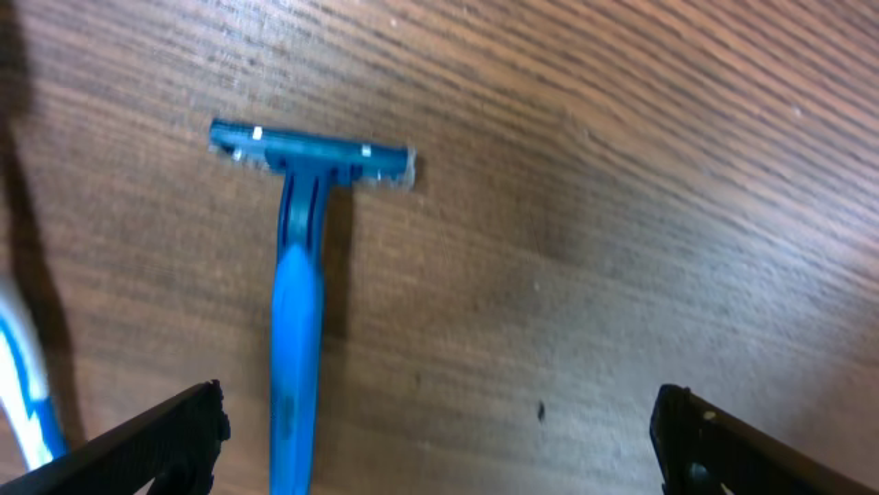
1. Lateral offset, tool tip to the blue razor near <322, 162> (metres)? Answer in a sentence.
The left/right displacement of the blue razor near <322, 162> relative to the tool tip is 0.02 meters left.
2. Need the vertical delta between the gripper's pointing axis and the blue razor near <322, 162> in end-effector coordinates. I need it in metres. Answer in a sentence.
Relative to where the jaws point in the wrist view, the blue razor near <322, 162> is 0.05 meters up.
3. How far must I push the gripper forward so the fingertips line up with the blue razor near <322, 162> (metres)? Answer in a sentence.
Counting only the direction the gripper points, the blue razor near <322, 162> is ahead of the jaw tips by 0.02 meters.
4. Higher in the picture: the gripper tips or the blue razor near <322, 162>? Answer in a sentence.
The blue razor near <322, 162> is higher in the picture.
